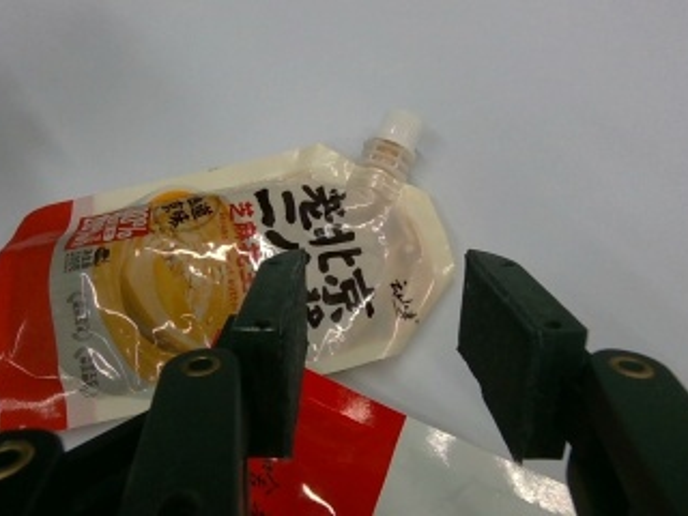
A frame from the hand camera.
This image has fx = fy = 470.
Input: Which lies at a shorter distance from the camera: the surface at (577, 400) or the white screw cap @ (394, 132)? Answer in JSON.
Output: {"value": "surface at (577, 400)"}
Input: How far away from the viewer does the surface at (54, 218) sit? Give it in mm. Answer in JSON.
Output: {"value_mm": 183}
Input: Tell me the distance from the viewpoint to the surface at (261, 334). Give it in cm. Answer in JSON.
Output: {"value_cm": 7.3}
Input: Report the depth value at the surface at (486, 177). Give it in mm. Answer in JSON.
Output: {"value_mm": 196}
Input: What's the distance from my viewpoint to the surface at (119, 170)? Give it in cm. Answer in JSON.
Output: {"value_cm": 20.5}
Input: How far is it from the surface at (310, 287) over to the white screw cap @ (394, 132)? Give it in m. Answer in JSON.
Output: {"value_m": 0.072}
